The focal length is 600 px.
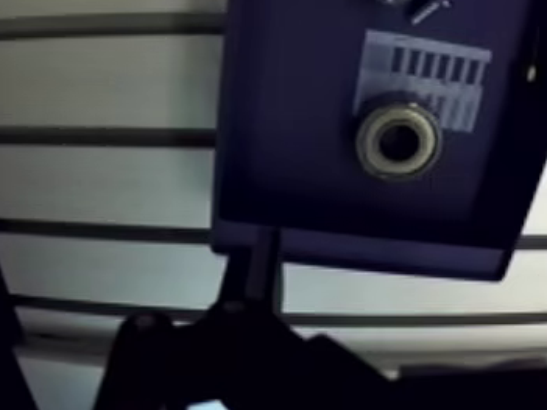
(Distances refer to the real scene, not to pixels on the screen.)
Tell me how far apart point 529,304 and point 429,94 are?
5.31 inches

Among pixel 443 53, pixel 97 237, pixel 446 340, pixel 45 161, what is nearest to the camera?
pixel 443 53

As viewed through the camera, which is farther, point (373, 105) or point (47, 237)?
point (47, 237)

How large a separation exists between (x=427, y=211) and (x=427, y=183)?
0.013m

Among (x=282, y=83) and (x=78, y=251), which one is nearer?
(x=282, y=83)

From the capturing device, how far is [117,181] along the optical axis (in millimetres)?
265

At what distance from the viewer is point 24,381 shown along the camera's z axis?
0.327m

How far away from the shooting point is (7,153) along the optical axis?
10.25 inches

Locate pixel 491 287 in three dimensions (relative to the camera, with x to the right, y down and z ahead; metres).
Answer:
(0.108, 0.042, 0.284)

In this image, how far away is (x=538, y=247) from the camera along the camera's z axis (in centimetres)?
27.3

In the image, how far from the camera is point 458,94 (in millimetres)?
226

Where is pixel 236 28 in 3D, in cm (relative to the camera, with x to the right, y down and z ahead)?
(-1.3, -5.9, 19.7)

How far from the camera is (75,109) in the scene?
246 millimetres

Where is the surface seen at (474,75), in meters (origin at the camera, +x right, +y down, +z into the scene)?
(0.078, -0.050, 0.221)

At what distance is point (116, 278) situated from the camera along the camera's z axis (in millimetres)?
294

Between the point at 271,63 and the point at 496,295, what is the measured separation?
6.42 inches

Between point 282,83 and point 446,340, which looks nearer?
point 282,83

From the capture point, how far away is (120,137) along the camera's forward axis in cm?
25.8

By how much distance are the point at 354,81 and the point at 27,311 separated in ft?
0.716

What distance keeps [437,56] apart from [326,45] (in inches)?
1.69

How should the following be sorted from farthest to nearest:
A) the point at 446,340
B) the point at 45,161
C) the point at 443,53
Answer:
1. the point at 446,340
2. the point at 45,161
3. the point at 443,53

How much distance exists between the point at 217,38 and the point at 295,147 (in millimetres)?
54

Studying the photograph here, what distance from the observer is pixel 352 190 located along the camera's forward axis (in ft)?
0.825
